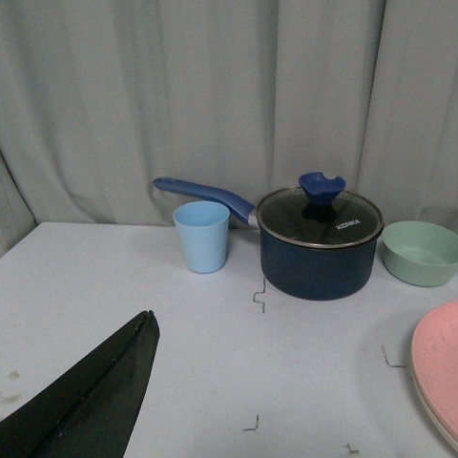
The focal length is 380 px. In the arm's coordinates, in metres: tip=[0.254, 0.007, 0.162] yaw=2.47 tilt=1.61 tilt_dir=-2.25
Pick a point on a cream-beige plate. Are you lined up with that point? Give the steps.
Cream-beige plate: pixel (427, 404)
Spot straight below the gripper: below the picture
Error right in the picture ≈ 0.146 m
Error up in the picture ≈ 0.154 m
Picture right, in the arm's axes = (cos(yaw), sin(yaw)) = (cos(2.47), sin(2.47)) = (-0.783, 0.622)
Picture up, in the arm's axes = (-sin(yaw), cos(yaw)) = (-0.622, -0.783)
Move = error right · picture right + error up · picture up = 0.146 · (-0.783, 0.622) + 0.154 · (-0.622, -0.783) = (-0.210, -0.030) m
Target = tip + move = (0.254, 0.007) + (-0.210, -0.030) = (0.044, -0.023) m
Distance to move = √((-0.210)² + (-0.030)²) = 0.212 m
Lined up (within 0.02 m)? 0.212 ≥ 0.02, so no
